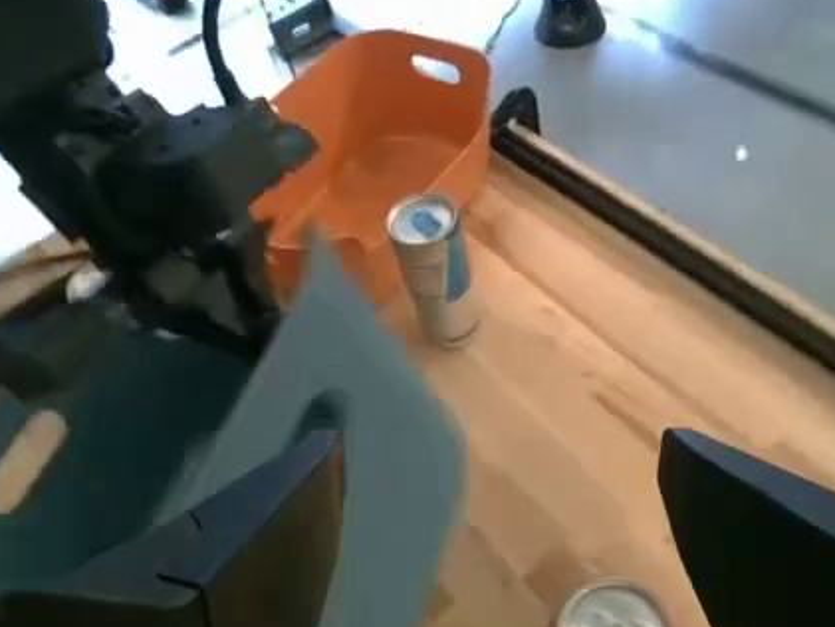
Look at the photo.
Which side would I find the silver can at <429, 264> on relative to my fingers, left or right?
A. right B. left
B.

Estimate how much forward motion is left before the fingertips draw level with the silver can at <429, 264>.
A. 63.0 centimetres B. 12.4 centimetres C. 36.7 centimetres D. 21.3 centimetres
C.

